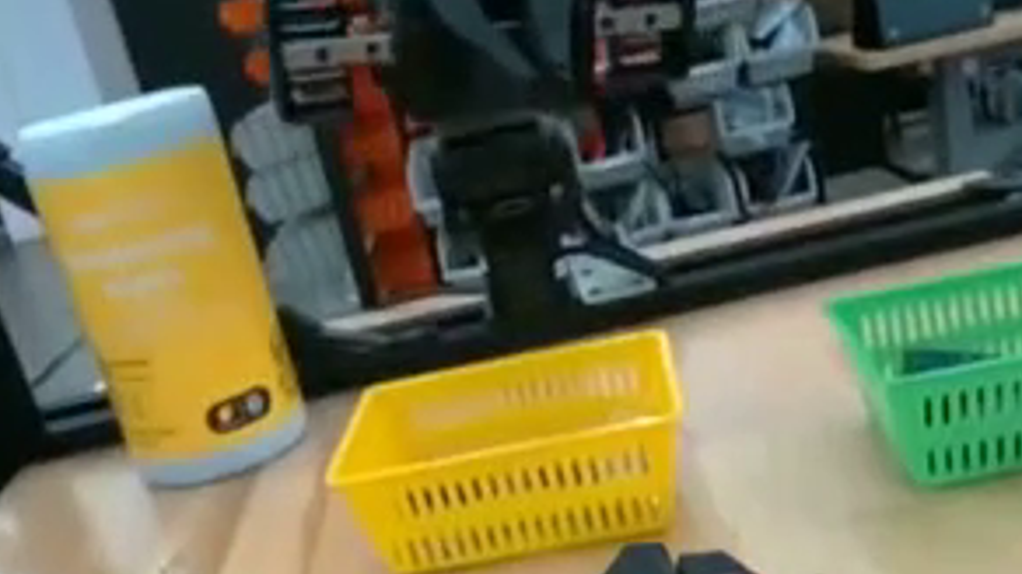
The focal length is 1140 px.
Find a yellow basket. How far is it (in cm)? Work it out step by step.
Pixel: (505, 456)
Edge pixels: (335, 487), (676, 427)
Apparent size = sqrt((676 - 335)**2 + (487 - 427)**2) = 346 px
Actual size ~ 14.3 cm
Depth = focal length * actual size / apparent size = 1140 * 14.3 / 346 = 47.1 cm
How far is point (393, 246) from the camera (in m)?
2.767
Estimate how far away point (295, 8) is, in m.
0.457
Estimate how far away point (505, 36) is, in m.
0.434
